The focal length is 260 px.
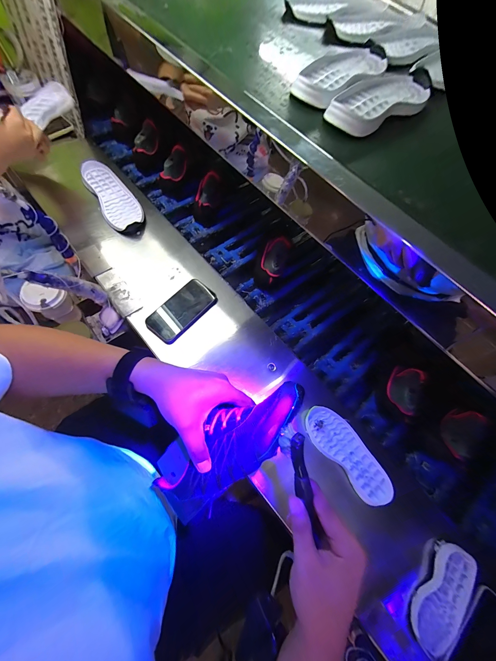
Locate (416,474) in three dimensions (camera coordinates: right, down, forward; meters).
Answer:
(0.362, 0.310, 0.561)

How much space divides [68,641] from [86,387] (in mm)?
233

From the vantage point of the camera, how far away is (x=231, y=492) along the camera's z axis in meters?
0.665

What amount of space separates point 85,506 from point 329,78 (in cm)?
71.3

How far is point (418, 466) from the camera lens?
0.569m

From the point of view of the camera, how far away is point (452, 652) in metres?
0.408

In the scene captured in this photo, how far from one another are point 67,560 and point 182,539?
0.480m

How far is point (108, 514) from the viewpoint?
301 millimetres

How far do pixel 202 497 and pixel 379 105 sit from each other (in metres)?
0.649

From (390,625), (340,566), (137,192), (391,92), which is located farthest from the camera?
(137,192)

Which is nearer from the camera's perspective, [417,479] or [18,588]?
[18,588]

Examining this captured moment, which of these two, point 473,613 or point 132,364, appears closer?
point 132,364

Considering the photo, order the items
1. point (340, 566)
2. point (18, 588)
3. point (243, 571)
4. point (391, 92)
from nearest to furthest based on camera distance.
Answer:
point (18, 588) < point (340, 566) < point (391, 92) < point (243, 571)

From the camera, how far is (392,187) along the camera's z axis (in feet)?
1.213

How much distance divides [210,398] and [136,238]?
22.37 inches

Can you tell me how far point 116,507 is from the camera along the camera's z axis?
1.043ft

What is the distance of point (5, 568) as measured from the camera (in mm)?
186

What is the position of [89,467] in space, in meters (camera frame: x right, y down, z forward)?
(-0.195, 0.169, 0.321)

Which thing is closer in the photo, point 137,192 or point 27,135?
point 27,135

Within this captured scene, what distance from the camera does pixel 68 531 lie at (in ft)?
0.797

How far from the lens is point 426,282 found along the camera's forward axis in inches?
20.16

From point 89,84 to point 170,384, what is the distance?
1125 millimetres

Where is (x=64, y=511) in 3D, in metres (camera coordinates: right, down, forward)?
(-0.176, 0.174, 0.251)
